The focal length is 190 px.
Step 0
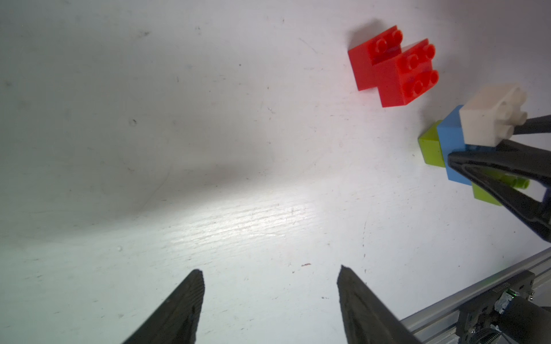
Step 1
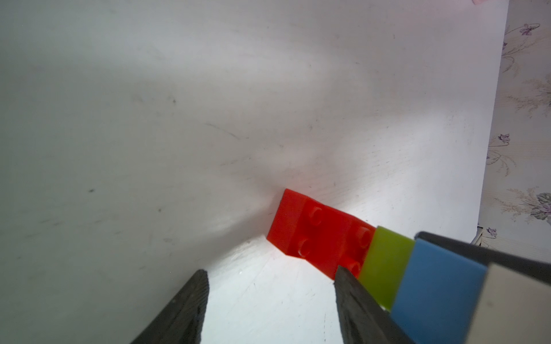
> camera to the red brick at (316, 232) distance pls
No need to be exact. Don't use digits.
Ten centimetres
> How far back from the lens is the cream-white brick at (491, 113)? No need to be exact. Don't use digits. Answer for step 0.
Fourteen centimetres
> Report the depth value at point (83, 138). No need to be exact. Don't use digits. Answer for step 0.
Eleven centimetres
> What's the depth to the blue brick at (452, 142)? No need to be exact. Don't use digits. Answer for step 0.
Seventeen centimetres
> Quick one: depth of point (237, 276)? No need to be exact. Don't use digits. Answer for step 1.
Eleven centimetres
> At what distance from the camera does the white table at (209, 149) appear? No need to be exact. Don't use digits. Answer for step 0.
Thirteen centimetres
